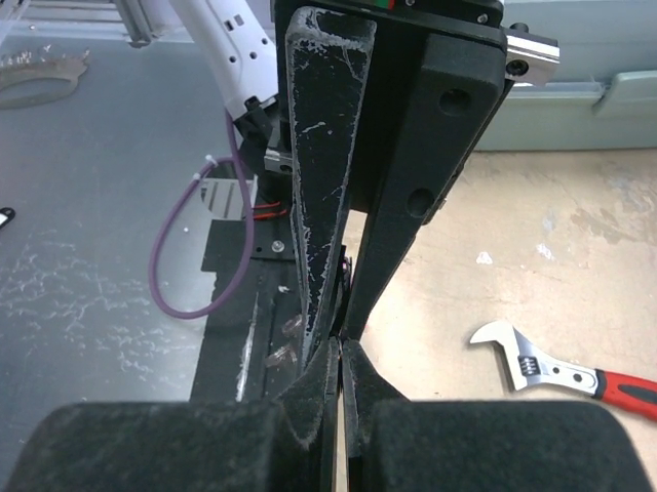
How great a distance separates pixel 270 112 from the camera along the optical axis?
0.406 metres

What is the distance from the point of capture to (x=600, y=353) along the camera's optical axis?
1.422ft

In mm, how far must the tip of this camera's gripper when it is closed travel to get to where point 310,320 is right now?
12

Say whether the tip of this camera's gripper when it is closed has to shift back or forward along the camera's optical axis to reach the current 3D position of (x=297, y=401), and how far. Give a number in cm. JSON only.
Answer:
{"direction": "back", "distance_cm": 6.5}

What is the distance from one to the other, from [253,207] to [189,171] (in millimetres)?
103

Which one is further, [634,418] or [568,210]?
[568,210]

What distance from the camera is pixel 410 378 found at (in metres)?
0.431

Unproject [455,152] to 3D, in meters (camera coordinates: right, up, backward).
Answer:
(0.035, 0.026, -0.121)

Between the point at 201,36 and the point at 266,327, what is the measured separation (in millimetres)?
278

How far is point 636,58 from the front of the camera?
0.431 meters

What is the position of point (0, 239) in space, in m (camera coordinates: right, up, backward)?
(-0.375, 0.008, -0.521)

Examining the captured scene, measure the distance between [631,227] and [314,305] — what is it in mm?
501

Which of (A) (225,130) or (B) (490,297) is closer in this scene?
(B) (490,297)

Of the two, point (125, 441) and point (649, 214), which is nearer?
point (125, 441)

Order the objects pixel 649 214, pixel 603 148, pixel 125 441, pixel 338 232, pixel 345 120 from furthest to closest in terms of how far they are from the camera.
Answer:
pixel 603 148, pixel 649 214, pixel 338 232, pixel 345 120, pixel 125 441

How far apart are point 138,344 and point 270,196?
0.688 ft

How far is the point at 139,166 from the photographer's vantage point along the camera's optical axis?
56.4 centimetres

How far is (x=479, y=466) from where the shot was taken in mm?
30

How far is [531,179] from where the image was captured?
21.16 inches

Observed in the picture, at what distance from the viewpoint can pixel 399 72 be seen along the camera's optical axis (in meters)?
0.119

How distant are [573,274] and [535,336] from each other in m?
0.090

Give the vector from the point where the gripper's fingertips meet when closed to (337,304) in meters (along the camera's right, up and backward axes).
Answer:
(-0.001, 0.007, -0.009)

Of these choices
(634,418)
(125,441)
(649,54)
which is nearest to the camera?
(125,441)

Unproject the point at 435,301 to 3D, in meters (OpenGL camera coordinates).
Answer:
(0.114, -0.059, -0.468)

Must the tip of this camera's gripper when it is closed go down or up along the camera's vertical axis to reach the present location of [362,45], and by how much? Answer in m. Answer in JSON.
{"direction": "up", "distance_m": 0.076}

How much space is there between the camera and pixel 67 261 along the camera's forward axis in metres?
0.503

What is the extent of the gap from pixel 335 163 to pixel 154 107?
564 mm
